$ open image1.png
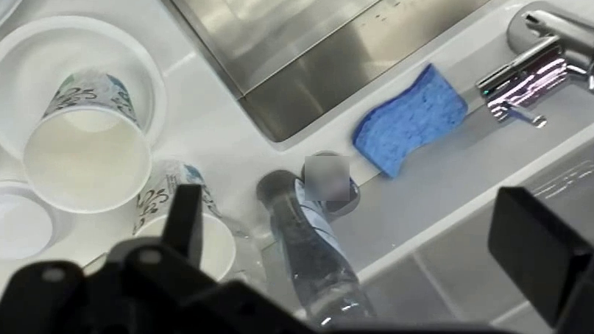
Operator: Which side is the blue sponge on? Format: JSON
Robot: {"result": "right"}
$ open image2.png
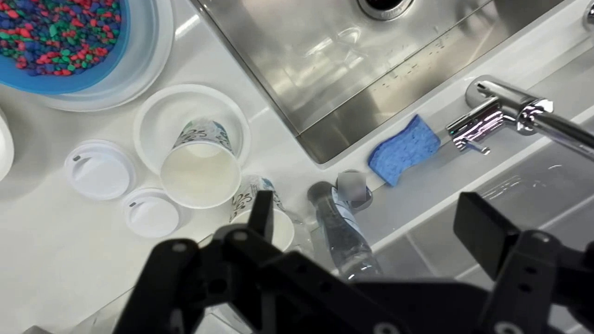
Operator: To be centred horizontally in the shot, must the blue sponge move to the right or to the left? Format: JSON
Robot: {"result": "left"}
